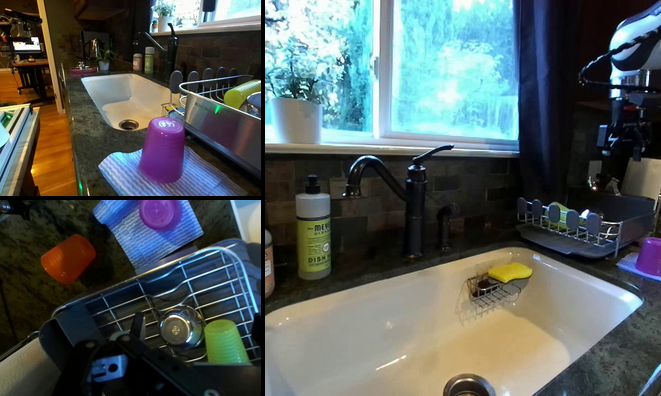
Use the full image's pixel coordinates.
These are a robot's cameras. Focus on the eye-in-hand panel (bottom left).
<question>longest dimension the orange cup at (69, 258)
A rough figure will do. Use a full sentence.</question>
<answer>The longest measurement of the orange cup at (69, 258) is around 0.10 m.</answer>
<question>How much distance separates the camera from the orange cup at (69, 258)? A rough figure will do. Use a full sentence.</question>
<answer>The distance between the lens and the orange cup at (69, 258) is 0.38 m.</answer>
<question>Where along the depth axis is the paper roll at (20, 369), counting from the camera? A rough figure will do. Use a full sentence.</question>
<answer>The distance from the camera to the paper roll at (20, 369) comes out to 0.42 m.</answer>
